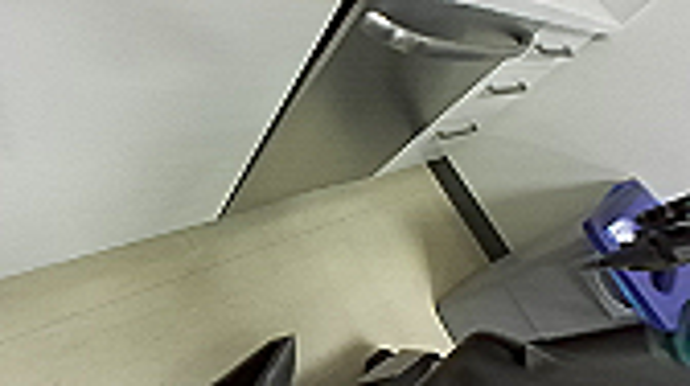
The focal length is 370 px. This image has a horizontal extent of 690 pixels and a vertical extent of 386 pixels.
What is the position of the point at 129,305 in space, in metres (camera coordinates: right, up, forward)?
(-0.523, -0.275, 0.906)

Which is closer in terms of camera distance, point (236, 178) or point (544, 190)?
point (236, 178)

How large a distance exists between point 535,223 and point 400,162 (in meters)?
0.614

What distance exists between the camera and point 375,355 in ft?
3.674

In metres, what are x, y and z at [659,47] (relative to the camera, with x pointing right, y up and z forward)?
(0.936, 0.435, 1.106)

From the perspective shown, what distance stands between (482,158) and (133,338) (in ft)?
4.583

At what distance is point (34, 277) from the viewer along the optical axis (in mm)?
848

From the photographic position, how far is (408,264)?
1435mm

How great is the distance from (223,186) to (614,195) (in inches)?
42.16

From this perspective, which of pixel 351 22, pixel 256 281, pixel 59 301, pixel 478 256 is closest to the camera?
pixel 351 22

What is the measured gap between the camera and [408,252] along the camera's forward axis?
1.469 m

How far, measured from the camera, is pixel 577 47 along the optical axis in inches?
47.36

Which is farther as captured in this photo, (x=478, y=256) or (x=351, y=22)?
(x=478, y=256)

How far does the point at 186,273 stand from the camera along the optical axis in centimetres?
100.5

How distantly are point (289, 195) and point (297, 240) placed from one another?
0.172 m

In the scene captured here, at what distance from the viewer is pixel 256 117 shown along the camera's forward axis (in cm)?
67.5

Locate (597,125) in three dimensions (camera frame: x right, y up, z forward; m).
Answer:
(0.862, 0.232, 1.269)

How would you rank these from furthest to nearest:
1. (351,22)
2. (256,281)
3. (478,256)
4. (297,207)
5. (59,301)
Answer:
(478,256)
(297,207)
(256,281)
(59,301)
(351,22)

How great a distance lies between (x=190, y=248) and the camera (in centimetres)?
104.4

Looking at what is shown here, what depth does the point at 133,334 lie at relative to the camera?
88.5 cm

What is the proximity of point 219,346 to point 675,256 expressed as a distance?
0.964m

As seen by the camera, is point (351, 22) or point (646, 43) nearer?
point (351, 22)

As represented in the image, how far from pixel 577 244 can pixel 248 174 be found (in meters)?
0.840
